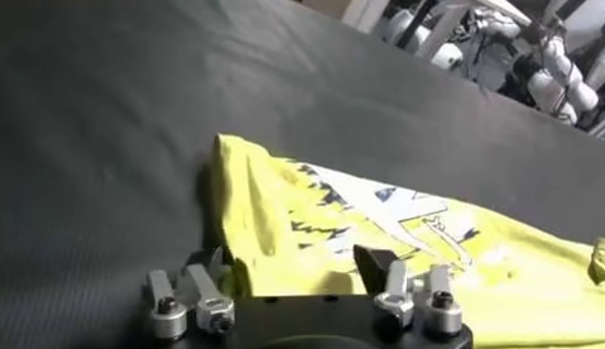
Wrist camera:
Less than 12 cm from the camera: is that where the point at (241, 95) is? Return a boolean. false
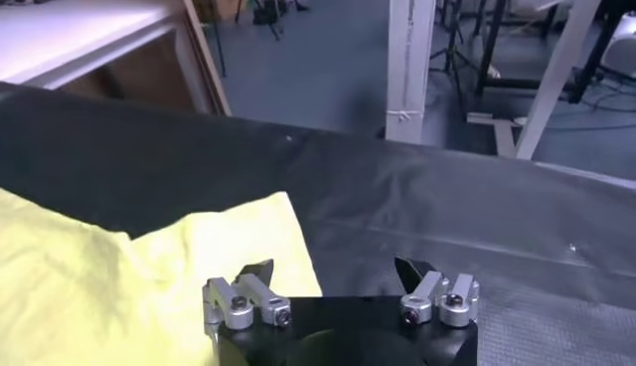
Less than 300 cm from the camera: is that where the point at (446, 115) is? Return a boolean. true
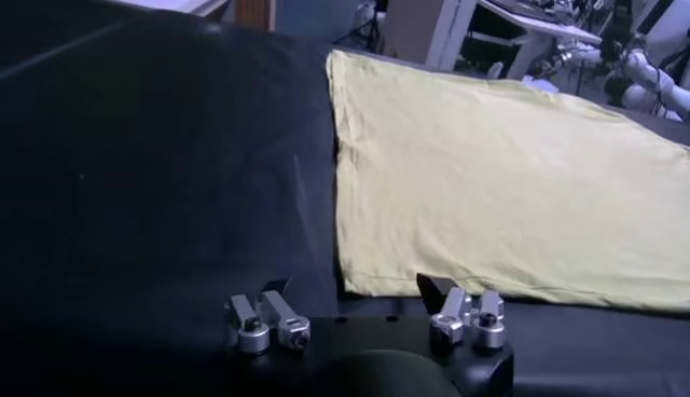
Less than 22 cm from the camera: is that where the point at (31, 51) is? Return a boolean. false
